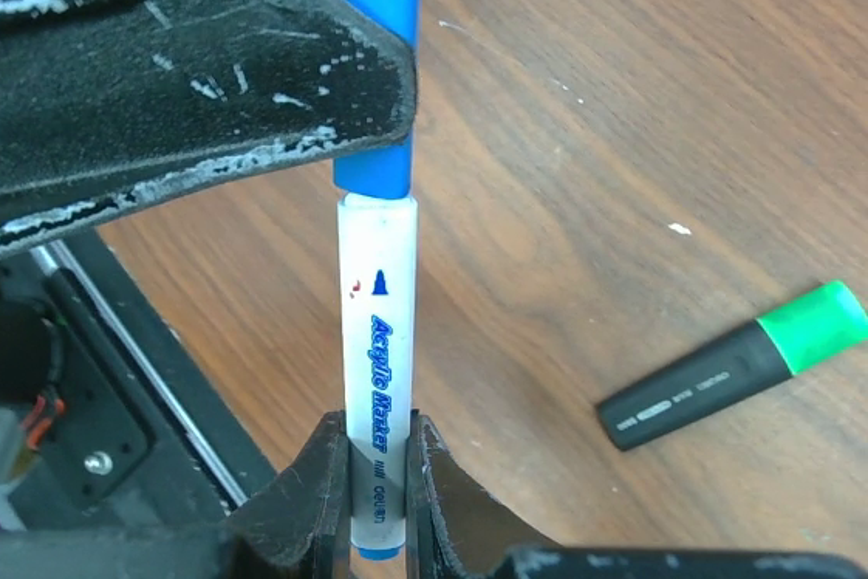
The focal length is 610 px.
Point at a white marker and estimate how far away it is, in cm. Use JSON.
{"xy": [378, 228], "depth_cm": 9.5}
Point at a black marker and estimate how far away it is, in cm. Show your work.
Pixel: (811, 328)
Edge pixels: (720, 340), (748, 397)
Span in the image = √((748 - 720)² + (397 - 340)²) = 64 px
Actual span ≈ 2.5 cm
Depth = focal length × actual span / span in the image = 610 × 2.5 / 64 = 23.8 cm
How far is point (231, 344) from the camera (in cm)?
34.0
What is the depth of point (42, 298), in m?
0.372
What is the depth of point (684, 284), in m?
0.264
